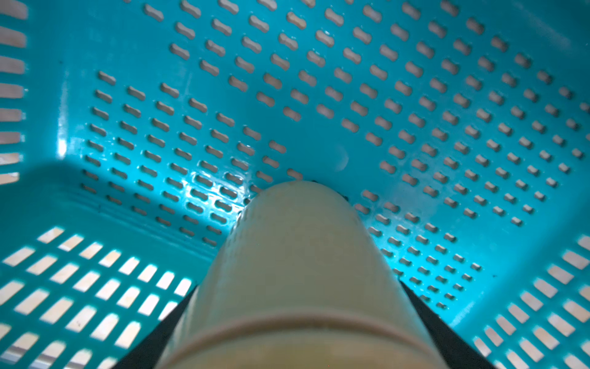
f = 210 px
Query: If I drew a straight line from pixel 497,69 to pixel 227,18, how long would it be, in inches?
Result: About 5.4 inches apart.
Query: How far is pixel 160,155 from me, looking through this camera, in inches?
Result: I'd estimate 4.7 inches.
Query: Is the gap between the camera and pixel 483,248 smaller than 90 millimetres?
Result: no
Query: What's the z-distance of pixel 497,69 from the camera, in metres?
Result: Close to 0.105 metres.
